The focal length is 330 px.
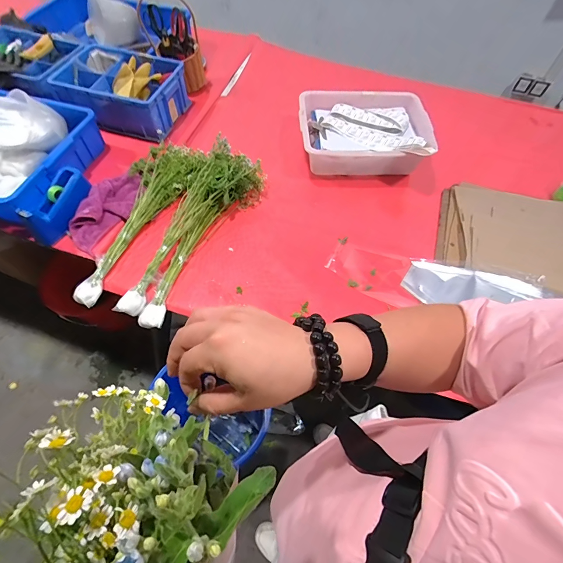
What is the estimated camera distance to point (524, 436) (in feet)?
0.708

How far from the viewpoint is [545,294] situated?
80.1 centimetres

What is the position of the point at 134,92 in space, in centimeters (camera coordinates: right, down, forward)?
(-46.4, -59.9, 104.1)

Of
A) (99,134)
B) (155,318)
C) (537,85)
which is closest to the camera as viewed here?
(155,318)

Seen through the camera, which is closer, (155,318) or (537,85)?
(155,318)

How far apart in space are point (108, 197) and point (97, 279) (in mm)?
272

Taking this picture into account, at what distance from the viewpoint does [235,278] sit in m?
0.873

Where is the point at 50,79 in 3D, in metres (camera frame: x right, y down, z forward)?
(-0.720, -0.631, 1.026)

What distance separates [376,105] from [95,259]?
99.5 centimetres

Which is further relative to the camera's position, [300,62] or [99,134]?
[300,62]

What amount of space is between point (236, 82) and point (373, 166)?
0.663m

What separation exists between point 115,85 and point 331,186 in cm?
77.9

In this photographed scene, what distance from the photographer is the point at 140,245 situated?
91.2 cm

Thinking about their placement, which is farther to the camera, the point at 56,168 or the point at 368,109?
the point at 368,109

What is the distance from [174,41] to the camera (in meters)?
1.103

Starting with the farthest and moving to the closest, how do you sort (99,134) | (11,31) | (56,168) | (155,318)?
(11,31) > (99,134) > (56,168) > (155,318)

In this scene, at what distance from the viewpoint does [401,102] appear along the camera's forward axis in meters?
1.087

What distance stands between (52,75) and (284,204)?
83.3 cm

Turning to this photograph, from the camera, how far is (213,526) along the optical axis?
0.644 ft

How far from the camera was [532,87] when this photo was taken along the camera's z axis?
2057 millimetres

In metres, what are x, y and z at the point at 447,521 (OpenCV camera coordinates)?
(0.111, 0.160, 0.220)

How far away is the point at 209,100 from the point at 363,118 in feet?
1.946

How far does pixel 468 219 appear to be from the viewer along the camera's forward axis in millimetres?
955
